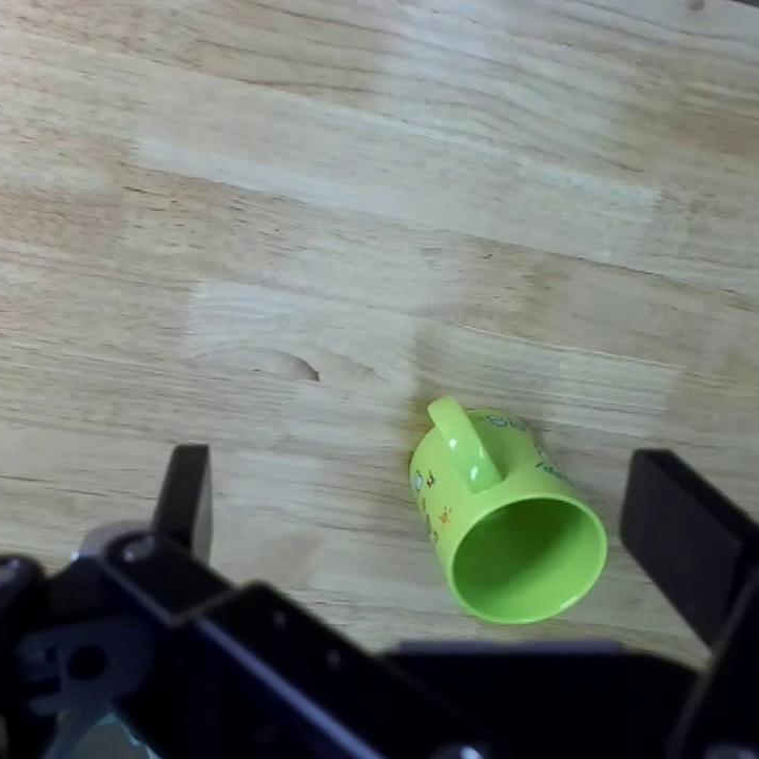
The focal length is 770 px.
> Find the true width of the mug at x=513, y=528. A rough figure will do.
3 inches.
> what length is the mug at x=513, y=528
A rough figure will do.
5 inches.
